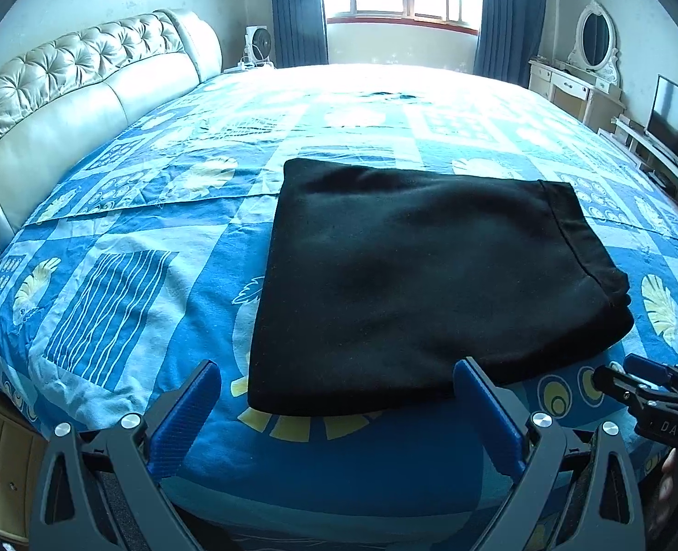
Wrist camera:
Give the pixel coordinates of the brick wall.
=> No brick wall visible.
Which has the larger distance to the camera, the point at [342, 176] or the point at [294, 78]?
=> The point at [294, 78].
